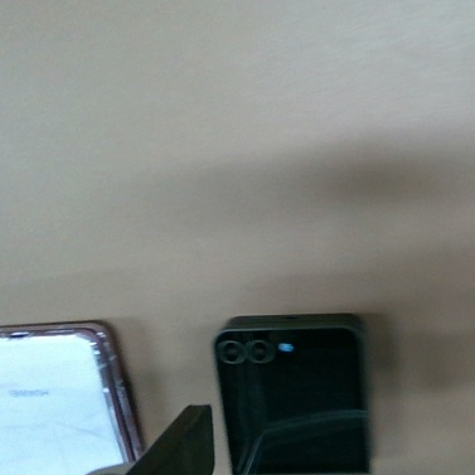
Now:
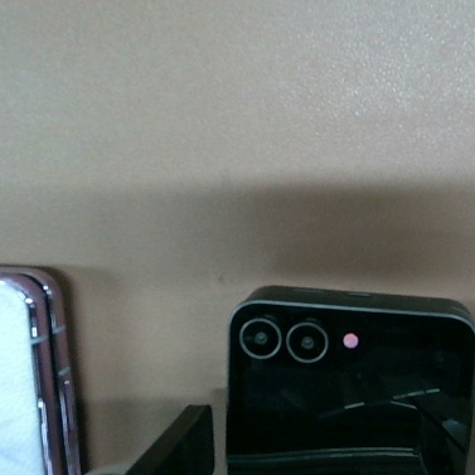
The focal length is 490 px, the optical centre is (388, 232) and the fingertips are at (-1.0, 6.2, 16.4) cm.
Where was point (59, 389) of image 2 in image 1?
[118, 393]
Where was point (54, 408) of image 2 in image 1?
[117, 404]
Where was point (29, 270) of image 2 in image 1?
[87, 324]
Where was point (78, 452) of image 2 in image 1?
[135, 429]
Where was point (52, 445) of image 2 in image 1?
[120, 426]
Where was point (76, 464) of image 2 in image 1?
[135, 436]
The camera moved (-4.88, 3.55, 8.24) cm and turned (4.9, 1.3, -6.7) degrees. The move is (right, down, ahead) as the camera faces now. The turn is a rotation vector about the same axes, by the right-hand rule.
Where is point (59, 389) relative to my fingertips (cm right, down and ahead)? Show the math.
Match in image 1: (118, 393)
Lens distortion: small
With the camera's turn undone = (118, 393) rotated by (-4.9, -1.3, 6.7) degrees = (75, 408)
Parallax in y = 408 - 389 = 19 px
Pixels from centre = 408 - 232 = 176 px
Depth = (focal length * move down - pixels from centre * move ahead) / parallax = (490 * 3.55 - 176 * 8.24) / 19 = (1739.5 - 1450.24) / 19 = 289.26 / 19 = 15.2 cm
Right of the camera: about -10.3 cm
Down from the camera: about 5.0 cm
From the fingertips = (right, down, depth) - fingertips = (-10.3, 5.0, 15.2) - (-1.0, 6.2, 16.4) = (-9.3, -1.2, -1.2) cm
Would closing now pinch that exact spot? no
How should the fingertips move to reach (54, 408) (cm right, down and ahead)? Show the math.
Match in image 1: (117, 404)
Lens distortion: small, but there's too little parallax to triangulate reliably
Depth: about 14.6 cm
Right of the camera: about -10.1 cm
Down from the camera: about 5.3 cm
From the fingertips = (right, down, depth) - fingertips = (-10.1, 5.3, 14.6) - (-1.0, 6.2, 16.4) = (-9.1, -0.9, -1.8) cm
Would closing now pinch that exact spot? no
